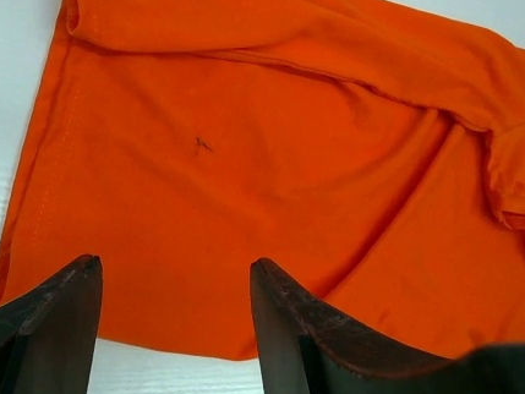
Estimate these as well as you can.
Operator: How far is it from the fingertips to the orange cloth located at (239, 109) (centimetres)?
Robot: 19.6
